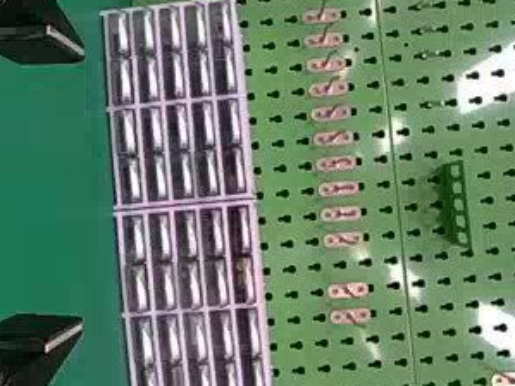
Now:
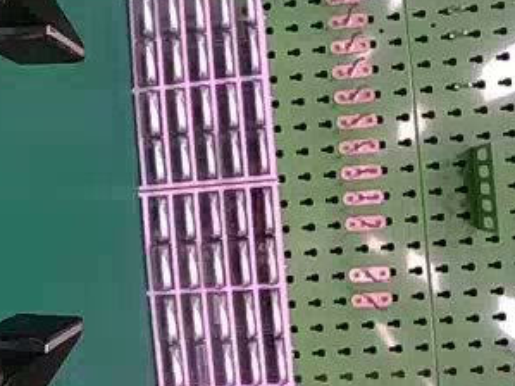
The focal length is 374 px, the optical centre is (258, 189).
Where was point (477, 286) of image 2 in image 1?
[453, 300]
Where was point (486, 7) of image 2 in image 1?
[456, 28]
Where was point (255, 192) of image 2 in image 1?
[232, 211]
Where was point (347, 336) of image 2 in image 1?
[326, 353]
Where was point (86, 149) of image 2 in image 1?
[57, 170]
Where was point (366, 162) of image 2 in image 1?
[343, 179]
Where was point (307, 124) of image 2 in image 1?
[284, 141]
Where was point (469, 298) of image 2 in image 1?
[445, 313]
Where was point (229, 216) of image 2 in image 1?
[206, 235]
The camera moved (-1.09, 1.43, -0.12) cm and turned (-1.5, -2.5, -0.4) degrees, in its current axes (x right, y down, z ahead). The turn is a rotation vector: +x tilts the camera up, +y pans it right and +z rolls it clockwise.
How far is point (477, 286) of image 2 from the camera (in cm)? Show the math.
In image 1: (453, 300)
Lens distortion: small
Without the rotation = (453, 300) rotated by (1.5, 2.5, 0.4) degrees = (472, 293)
Shift in y = 293 - 286 = 7 px, too small to triangulate
Depth by eye: about 70.7 cm
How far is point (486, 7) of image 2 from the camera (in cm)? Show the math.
In image 1: (456, 28)
Lens distortion: small
Without the rotation = (456, 28) rotated by (1.5, 2.5, 0.4) degrees = (481, 14)
Shift in y = 14 - 7 = 7 px, too small to triangulate
Depth by eye: about 71.0 cm
